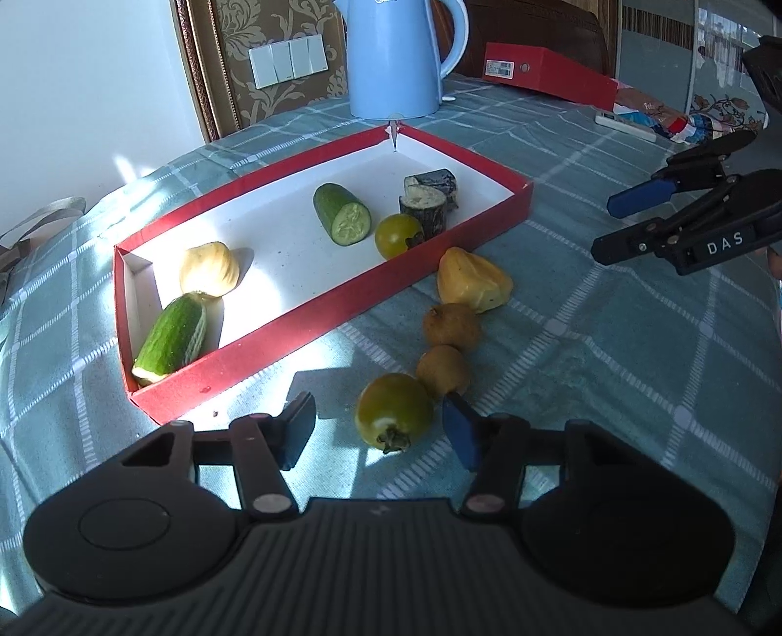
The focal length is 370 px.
grip width for the green tomato at (395, 411): 1.3 inches
point-to-point distance the green tomato at (395, 411)–the blue kettle at (395, 69): 20.1 inches
